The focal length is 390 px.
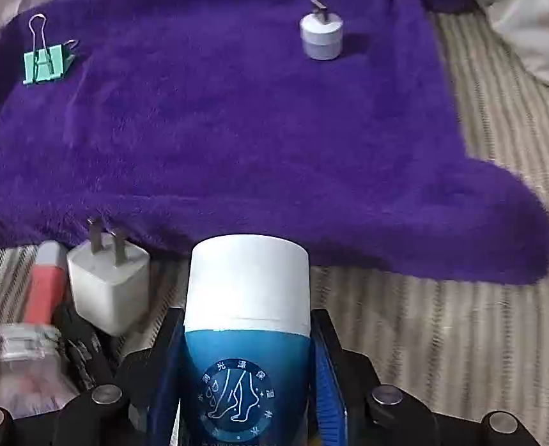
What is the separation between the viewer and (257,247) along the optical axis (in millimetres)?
108

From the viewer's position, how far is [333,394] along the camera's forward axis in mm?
80

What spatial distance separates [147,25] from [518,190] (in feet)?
0.881

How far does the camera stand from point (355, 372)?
0.281 feet

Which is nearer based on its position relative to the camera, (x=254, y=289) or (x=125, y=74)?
(x=254, y=289)

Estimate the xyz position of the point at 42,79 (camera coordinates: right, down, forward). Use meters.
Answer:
(-0.174, -0.109, 0.245)

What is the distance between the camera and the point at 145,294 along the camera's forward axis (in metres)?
0.151

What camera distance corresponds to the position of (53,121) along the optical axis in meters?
0.225

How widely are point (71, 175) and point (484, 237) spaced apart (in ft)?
0.672

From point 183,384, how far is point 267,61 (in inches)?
7.49

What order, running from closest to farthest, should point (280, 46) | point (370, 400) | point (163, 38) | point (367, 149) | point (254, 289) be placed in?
1. point (370, 400)
2. point (254, 289)
3. point (367, 149)
4. point (280, 46)
5. point (163, 38)

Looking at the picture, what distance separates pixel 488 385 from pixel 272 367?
97 millimetres

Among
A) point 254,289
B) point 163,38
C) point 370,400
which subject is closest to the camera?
point 370,400

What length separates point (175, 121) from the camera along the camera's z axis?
20.7 centimetres

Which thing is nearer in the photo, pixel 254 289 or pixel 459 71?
pixel 254 289

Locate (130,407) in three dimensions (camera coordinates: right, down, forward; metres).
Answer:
(-0.029, 0.038, 0.071)

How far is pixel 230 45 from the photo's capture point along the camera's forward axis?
0.768 ft

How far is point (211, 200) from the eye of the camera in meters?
0.138

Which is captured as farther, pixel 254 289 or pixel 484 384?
pixel 484 384

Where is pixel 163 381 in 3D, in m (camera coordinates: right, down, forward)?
(-0.024, 0.035, 0.079)

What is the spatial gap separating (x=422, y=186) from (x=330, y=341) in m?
0.077

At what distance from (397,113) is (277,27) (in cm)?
10.6

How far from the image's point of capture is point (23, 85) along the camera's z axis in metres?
0.254
